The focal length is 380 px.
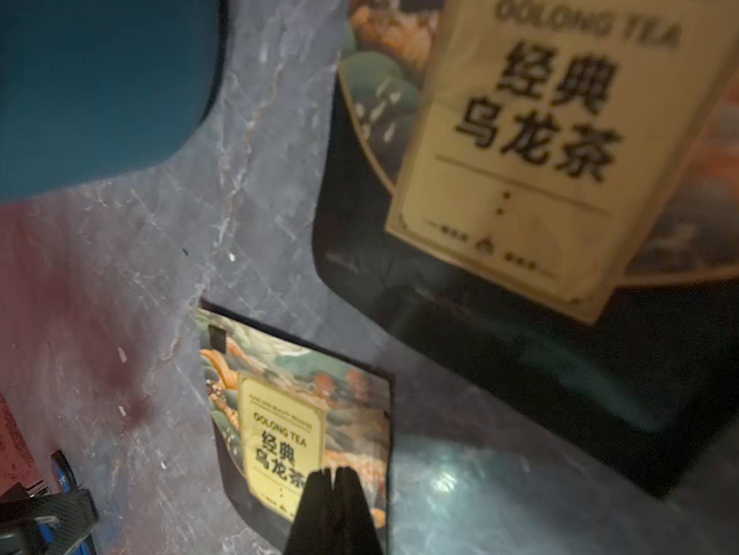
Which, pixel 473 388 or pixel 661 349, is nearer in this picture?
pixel 661 349

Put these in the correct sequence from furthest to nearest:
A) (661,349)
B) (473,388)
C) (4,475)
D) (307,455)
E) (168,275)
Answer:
(4,475) > (168,275) > (307,455) > (473,388) > (661,349)

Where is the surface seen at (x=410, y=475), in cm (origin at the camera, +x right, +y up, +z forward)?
(1.0, -4.8, 10.3)

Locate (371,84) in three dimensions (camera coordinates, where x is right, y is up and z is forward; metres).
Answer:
(0.000, 0.034, 0.073)

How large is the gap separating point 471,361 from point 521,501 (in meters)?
0.033

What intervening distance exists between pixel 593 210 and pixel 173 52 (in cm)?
8.4

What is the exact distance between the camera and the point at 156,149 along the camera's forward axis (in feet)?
0.304

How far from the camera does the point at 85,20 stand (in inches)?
2.31

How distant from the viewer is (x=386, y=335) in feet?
0.308

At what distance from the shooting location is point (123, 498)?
0.275 meters

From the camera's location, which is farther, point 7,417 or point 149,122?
point 7,417

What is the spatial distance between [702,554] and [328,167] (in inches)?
3.69

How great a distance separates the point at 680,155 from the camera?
0.179ft

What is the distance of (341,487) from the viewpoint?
3.38 inches

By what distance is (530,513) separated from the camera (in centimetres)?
8.7

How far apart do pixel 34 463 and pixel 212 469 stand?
615 millimetres

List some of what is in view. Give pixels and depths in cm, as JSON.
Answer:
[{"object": "black sachet", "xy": [298, 414], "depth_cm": 11.9}]

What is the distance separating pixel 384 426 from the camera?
10.2cm
